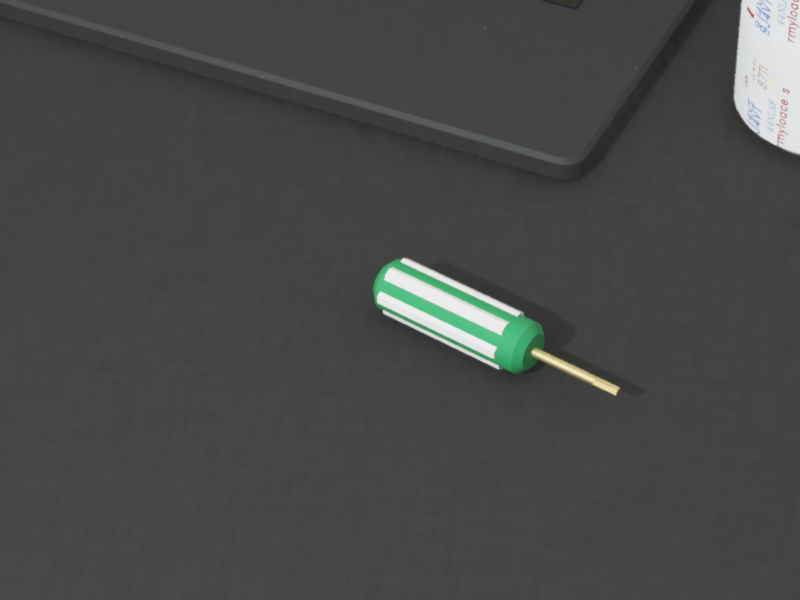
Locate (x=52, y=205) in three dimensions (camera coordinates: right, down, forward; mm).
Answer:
(-143, -39, 933)

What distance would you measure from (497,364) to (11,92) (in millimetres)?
275

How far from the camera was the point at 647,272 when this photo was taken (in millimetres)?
891

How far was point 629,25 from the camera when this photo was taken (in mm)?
991

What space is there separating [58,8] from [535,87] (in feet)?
0.72

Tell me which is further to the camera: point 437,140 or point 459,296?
point 437,140

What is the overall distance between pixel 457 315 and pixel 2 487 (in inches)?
7.02

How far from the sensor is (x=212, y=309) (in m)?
0.88

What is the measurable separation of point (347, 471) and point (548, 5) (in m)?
0.28

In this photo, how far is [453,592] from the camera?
0.78m

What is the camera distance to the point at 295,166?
3.104ft

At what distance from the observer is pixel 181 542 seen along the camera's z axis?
2.610 ft

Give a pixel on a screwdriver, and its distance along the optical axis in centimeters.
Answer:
(467, 320), 84.6 centimeters

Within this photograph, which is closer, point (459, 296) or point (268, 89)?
point (459, 296)

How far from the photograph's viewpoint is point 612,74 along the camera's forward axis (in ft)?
3.17

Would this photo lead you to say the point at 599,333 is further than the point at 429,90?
No

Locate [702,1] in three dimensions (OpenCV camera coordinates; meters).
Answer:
(0.135, -0.134, 1.018)

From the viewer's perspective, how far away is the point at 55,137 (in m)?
0.97
